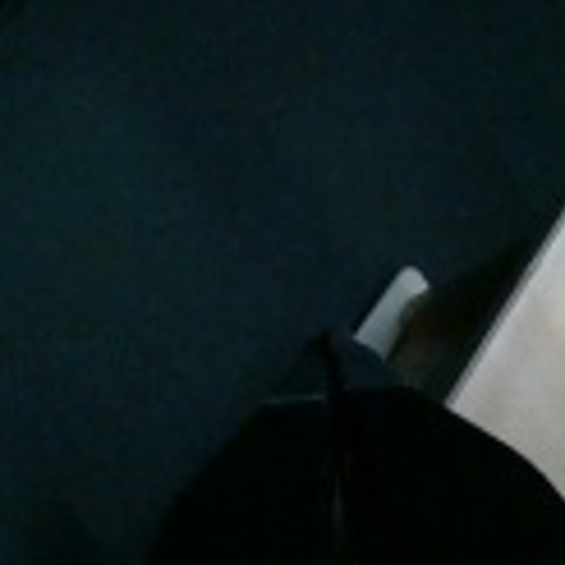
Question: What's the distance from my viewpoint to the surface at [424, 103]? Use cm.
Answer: Roughly 25.9 cm.

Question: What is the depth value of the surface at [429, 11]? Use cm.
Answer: About 26.6 cm.

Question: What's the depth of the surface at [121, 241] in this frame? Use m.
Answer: Roughly 0.215 m.

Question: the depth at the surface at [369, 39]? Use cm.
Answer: Depth: 25.5 cm.

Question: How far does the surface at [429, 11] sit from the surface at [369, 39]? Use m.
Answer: I'd say 0.029 m.

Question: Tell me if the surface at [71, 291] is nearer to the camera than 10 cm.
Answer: no

